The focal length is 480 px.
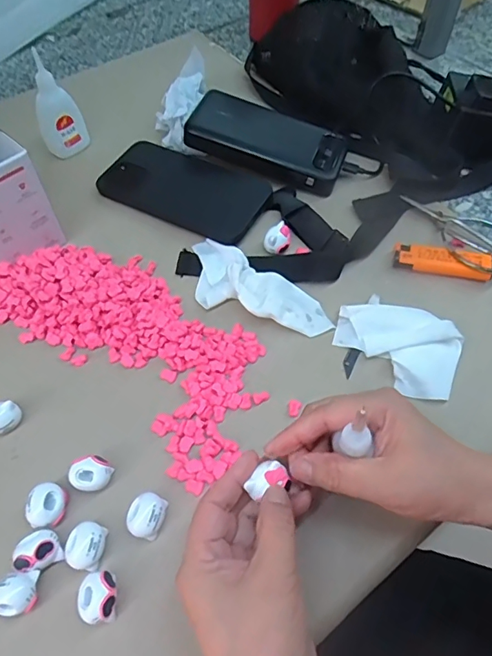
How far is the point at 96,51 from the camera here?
0.633 m

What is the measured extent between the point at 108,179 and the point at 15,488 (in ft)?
0.971

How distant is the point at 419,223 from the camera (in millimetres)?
437

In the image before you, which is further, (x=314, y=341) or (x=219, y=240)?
(x=219, y=240)

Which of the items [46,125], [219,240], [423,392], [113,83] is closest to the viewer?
[423,392]

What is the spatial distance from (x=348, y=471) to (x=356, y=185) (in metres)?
0.309

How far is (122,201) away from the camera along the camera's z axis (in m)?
0.465

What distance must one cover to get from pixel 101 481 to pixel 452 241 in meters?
0.350

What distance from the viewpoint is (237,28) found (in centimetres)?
66.5

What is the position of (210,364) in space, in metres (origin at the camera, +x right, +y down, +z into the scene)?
(-0.027, 0.027, 0.361)

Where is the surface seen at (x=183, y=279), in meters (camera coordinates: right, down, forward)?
(-0.054, -0.042, 0.414)

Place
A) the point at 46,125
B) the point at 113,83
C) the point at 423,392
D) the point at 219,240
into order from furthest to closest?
the point at 113,83 → the point at 46,125 → the point at 219,240 → the point at 423,392

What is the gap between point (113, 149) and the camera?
65.0cm

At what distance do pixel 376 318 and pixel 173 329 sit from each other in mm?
159

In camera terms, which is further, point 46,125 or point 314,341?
point 46,125

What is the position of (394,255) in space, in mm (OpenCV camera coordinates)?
(129, -63, 418)

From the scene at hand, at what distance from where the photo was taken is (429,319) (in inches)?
14.59

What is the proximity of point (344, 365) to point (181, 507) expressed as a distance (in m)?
0.156

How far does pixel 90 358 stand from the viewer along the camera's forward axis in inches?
14.67

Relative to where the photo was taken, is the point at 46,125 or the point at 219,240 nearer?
the point at 219,240

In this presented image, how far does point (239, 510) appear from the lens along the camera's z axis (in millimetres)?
290

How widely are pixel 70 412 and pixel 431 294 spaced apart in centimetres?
30.3

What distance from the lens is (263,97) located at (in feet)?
1.862
